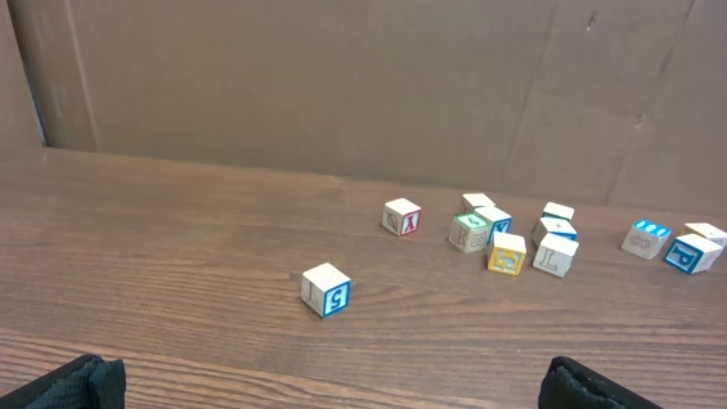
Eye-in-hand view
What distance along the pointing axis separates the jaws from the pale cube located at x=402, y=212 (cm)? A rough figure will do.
36 cm
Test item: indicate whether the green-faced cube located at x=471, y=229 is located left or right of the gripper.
Right
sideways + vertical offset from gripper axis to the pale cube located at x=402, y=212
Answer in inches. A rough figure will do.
4 in to the right and 4 in down
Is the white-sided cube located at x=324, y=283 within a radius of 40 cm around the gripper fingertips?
Yep
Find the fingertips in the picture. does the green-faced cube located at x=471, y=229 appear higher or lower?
Higher
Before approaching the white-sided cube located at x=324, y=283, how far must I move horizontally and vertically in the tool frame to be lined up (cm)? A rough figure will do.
1 cm to the right and 12 cm down
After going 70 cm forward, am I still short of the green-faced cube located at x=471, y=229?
Nope
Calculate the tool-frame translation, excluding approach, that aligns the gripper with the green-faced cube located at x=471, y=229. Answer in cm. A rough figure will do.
16 cm to the right and 12 cm down
